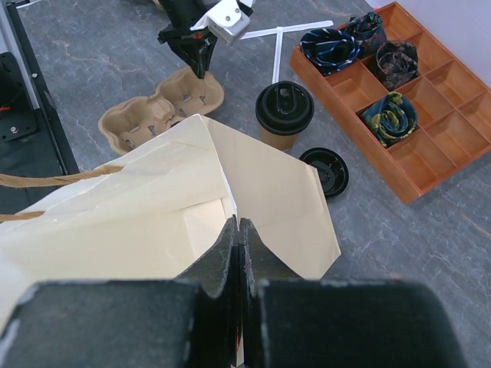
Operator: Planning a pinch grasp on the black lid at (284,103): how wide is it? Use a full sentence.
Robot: Edge to edge, the black lid at (284,103) spans 8.5 centimeters.
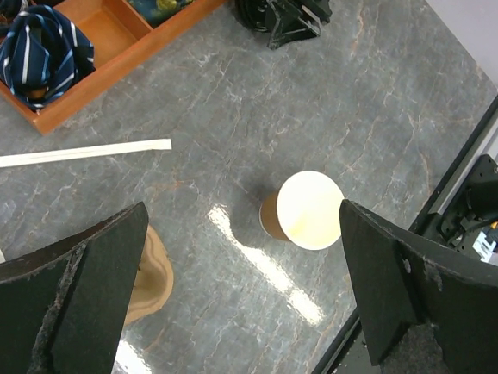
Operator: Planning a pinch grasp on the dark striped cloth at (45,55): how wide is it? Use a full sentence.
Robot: Edge to edge, the dark striped cloth at (45,55) spans 9.2 centimeters.
